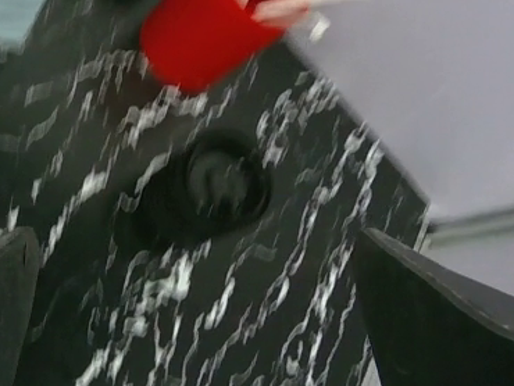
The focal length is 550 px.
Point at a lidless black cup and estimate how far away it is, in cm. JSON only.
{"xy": [211, 192], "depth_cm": 48.7}
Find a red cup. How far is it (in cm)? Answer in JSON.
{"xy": [199, 35], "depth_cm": 52.3}
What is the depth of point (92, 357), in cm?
47.0
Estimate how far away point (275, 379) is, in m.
0.563
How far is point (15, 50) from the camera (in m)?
0.508
